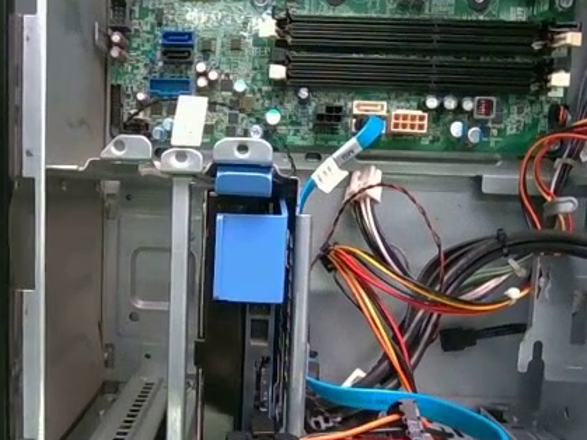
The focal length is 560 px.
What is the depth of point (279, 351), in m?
0.17
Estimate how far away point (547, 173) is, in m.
0.29
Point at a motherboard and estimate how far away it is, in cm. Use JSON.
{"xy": [314, 16], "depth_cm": 28.5}
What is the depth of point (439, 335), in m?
0.32
